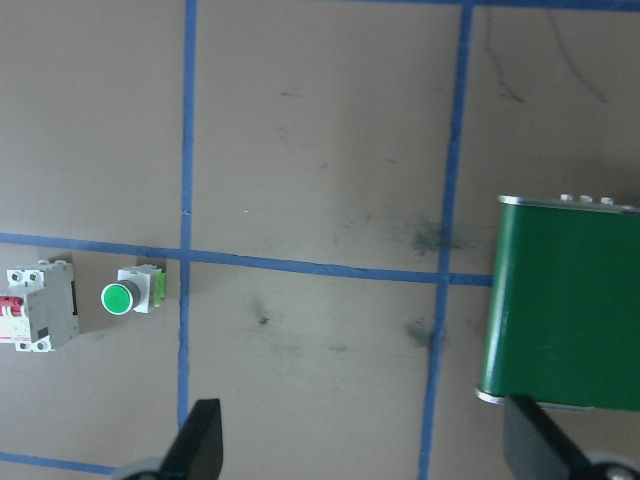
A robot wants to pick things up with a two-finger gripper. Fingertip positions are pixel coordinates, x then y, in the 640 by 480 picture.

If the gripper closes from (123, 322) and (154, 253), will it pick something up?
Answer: Yes

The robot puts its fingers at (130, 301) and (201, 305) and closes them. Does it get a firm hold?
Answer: No

